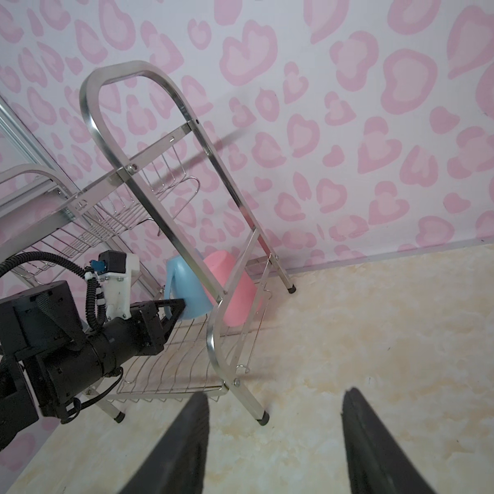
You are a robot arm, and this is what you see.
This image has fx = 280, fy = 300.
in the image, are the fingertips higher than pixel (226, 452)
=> Yes.
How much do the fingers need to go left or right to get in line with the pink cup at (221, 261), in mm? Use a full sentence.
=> The left-right offset of the pink cup at (221, 261) with respect to the end effector is 77 millimeters to the left.
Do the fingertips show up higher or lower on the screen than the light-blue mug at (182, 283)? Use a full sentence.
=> In the image, the fingertips appear lower than the light-blue mug at (182, 283).
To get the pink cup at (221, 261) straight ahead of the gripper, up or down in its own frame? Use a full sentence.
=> To aim directly at the pink cup at (221, 261), the end effector must shift, in its own frame, down.
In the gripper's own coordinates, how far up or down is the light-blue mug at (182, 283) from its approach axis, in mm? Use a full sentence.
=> The up/down move of the end effector in its own frame that lines it up with the light-blue mug at (182, 283) is 180 millimeters down.
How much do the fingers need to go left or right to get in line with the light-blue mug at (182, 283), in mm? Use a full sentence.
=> The left-right offset of the light-blue mug at (182, 283) with respect to the end effector is 151 millimeters to the left.
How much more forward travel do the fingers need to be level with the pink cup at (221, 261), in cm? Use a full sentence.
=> The approach depth from the fingertips to the pink cup at (221, 261) is about 32.3 centimeters.
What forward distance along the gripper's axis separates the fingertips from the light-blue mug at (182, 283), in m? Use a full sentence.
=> The fingertips would draw level with the light-blue mug at (182, 283) after a forward move of 0.343 meters.
